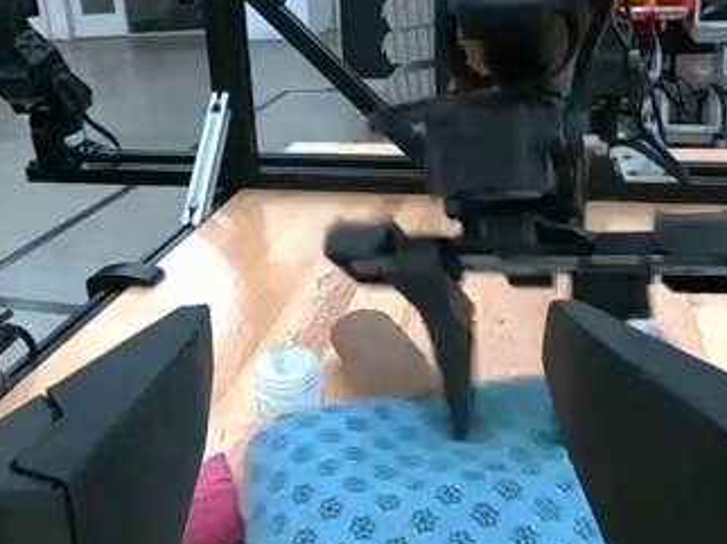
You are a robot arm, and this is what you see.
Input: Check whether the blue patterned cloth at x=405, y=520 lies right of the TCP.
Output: yes
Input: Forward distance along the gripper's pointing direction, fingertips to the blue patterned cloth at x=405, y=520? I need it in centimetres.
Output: About 11.6 centimetres.
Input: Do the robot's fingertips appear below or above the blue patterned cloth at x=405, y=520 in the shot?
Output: Above.
